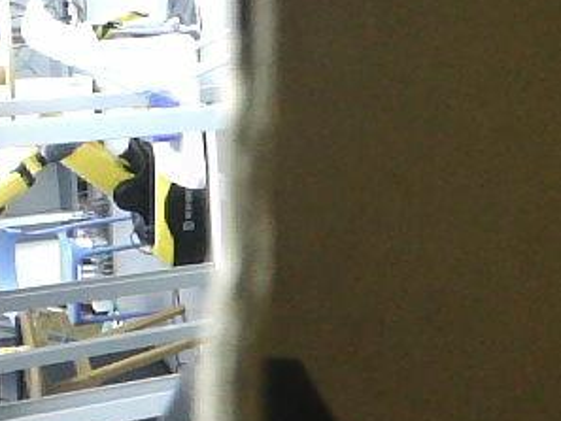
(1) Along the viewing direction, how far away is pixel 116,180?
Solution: about 2.96 meters
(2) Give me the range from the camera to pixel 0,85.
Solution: about 2.95 meters
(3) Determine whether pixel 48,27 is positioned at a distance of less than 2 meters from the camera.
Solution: no
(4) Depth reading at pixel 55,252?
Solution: about 4.00 meters
